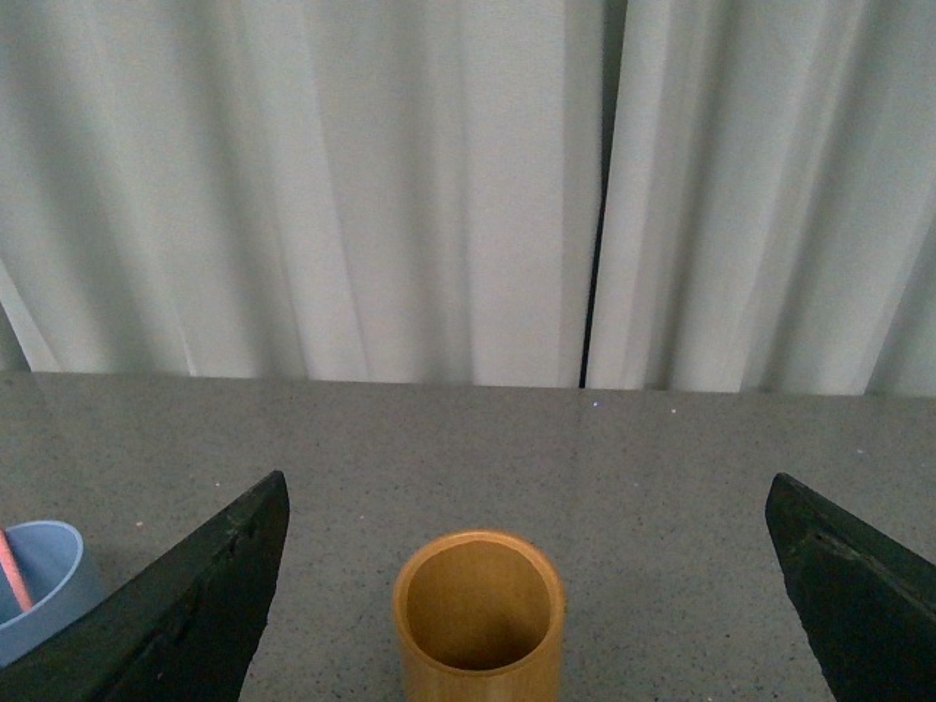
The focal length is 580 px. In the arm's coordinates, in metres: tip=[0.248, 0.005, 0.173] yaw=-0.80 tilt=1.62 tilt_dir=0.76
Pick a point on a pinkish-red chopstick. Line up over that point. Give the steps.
Pinkish-red chopstick: at (8, 562)
Spot straight below the gripper: below the picture
Error right in the picture ≈ -0.279 m
Error up in the picture ≈ 0.164 m
Picture right, in the arm's axes = (cos(yaw), sin(yaw)) = (cos(-0.80), sin(-0.80)) = (0.697, -0.717)
Picture up, in the arm's axes = (-sin(yaw), cos(yaw)) = (0.717, 0.697)
Move = error right × picture right + error up × picture up = -0.279 × (0.697, -0.717) + 0.164 × (0.717, 0.697) = (-0.077, 0.314) m
Target = tip + move = (0.248, 0.005) + (-0.077, 0.314) = (0.171, 0.319) m
Distance to move = √((-0.077)² + 0.314²) = 0.323 m
Lined up before the move (within 0.02 m)? 0.323 ≥ 0.02, so no
